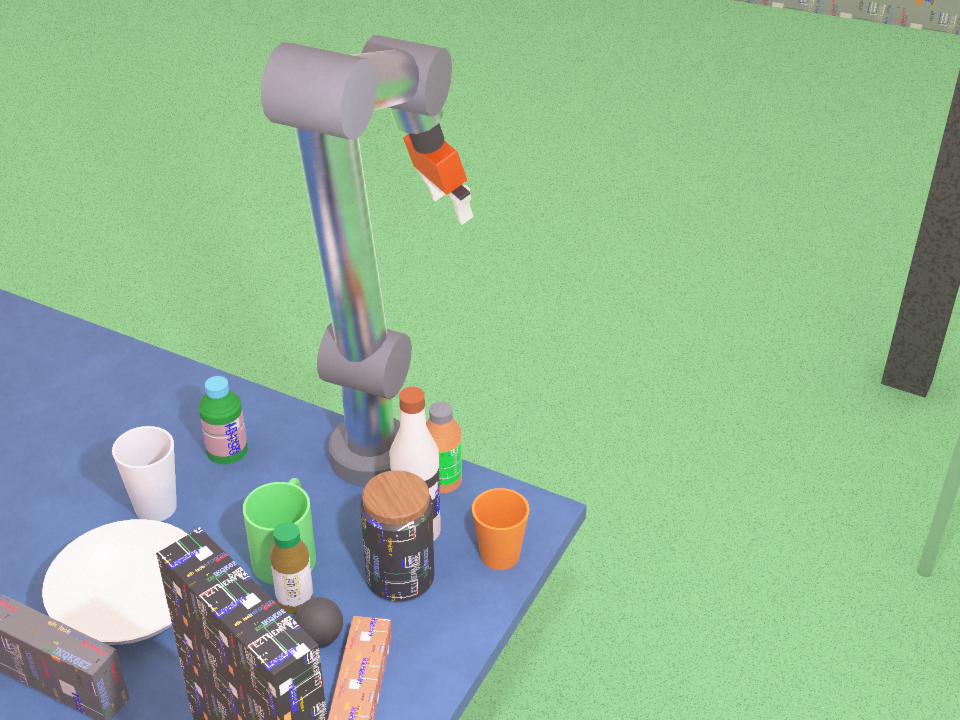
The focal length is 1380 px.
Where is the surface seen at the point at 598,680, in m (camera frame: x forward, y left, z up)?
(2.515, -0.215, -0.582)

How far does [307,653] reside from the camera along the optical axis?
4.214ft

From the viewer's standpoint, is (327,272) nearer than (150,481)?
Yes

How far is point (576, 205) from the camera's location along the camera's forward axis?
3.688 m

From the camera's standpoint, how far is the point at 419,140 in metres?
1.798

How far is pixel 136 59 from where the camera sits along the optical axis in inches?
169.30

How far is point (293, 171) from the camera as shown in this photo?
3.813 metres

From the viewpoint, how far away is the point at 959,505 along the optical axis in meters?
2.850

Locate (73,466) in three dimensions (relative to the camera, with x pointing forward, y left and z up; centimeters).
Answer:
(186.6, 54.8, -14.4)

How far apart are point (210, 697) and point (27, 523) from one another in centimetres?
46.7

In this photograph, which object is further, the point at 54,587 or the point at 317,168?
the point at 54,587

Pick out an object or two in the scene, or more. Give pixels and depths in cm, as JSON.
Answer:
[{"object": "cup", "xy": [150, 480], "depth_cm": 172.9}]

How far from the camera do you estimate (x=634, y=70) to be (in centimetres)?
425.2

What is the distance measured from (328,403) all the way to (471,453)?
1.171ft

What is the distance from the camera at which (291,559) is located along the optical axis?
1.616 meters

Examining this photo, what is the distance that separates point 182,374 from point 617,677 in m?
1.017

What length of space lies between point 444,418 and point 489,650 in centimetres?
30.2

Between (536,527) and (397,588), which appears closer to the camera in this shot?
(397,588)
